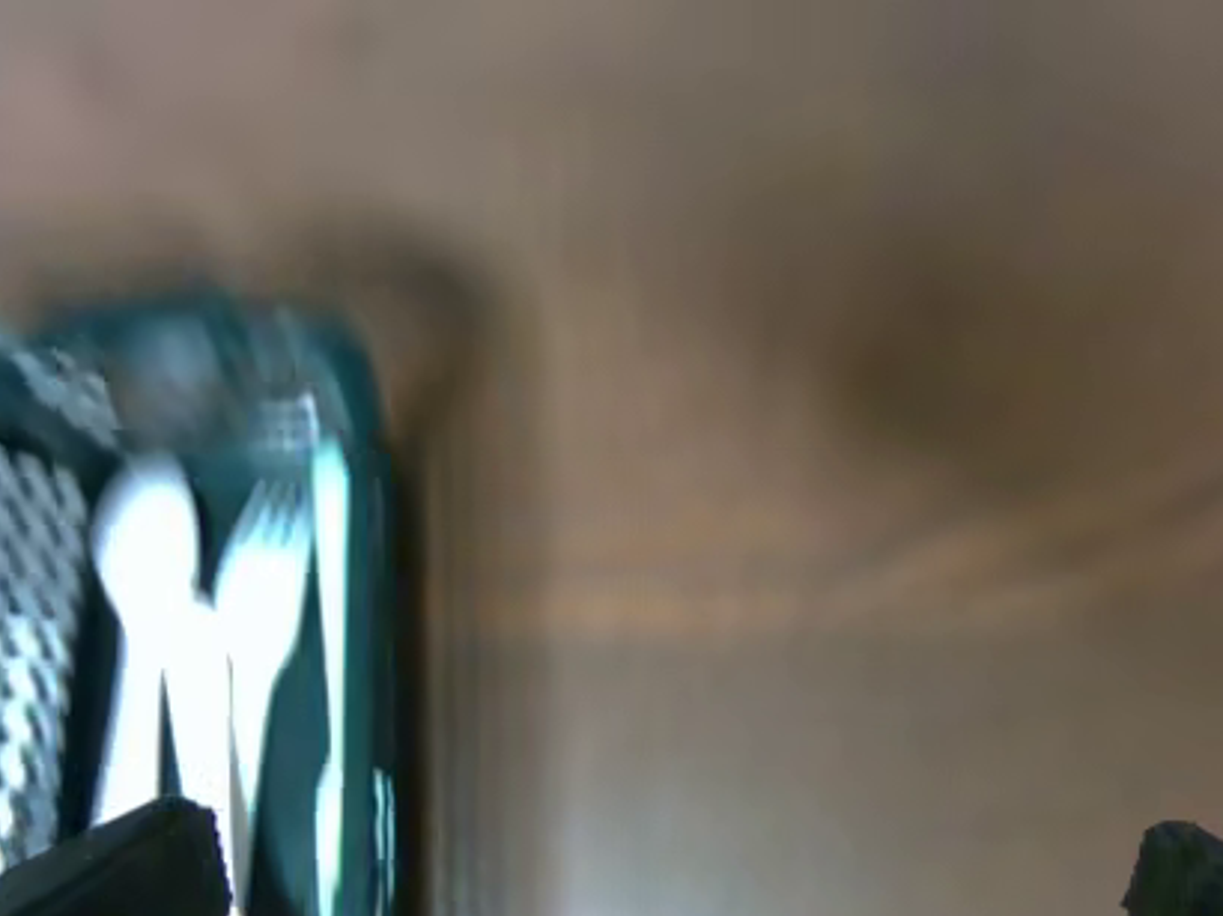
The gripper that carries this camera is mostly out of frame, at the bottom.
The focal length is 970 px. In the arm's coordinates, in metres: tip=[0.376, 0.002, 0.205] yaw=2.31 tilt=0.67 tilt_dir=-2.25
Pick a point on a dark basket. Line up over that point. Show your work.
Dark basket: at (365, 601)
Where the gripper would land: (751, 803)
Error right in the picture: about -0.095 m
Error up in the picture: about 0.052 m
Picture right, in the arm's axes = (cos(yaw), sin(yaw)) = (cos(2.31), sin(2.31)) = (-0.674, 0.739)
Picture up, in the arm's axes = (-sin(yaw), cos(yaw)) = (-0.739, -0.674)
Move = error right * picture right + error up * picture up = -0.095 * (-0.674, 0.739) + 0.052 * (-0.739, -0.674) = (0.026, -0.105) m
Target = tip + move = (0.376, 0.002) + (0.026, -0.105) = (0.402, -0.103) m
Distance to move = sqrt(0.026^2 + (-0.105)^2) = 0.108 m
Already lined up (within 0.02 m)? 0.108 >= 0.02, so no
